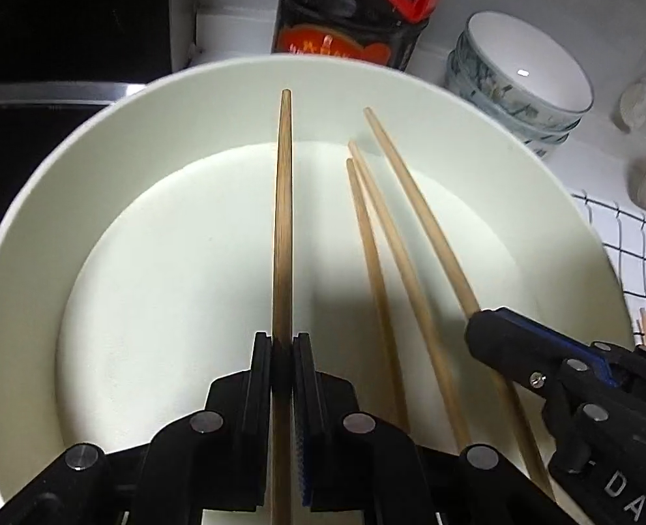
**What's the depth to the spot at pixel (445, 510) in centimeters? Answer in a sentence.**
The camera sees the spot at pixel (445, 510) at a depth of 6.8 cm.

**i need the depth for the spot at pixel (611, 141)
Measure in centimeters. Answer in a sentence.**
The image puts the spot at pixel (611, 141) at a depth of 37.9 cm.

**what depth is the spot at pixel (439, 199) at
Measure in centimeters. Answer in a sentence.**
The camera is separated from the spot at pixel (439, 199) by 24.1 cm.

**Quick check: how far is the spot at pixel (523, 246) from the spot at pixel (611, 141) in centimeters? Answer in a sentence.**
The 3D distance between the spot at pixel (523, 246) and the spot at pixel (611, 141) comes to 30.7 cm.

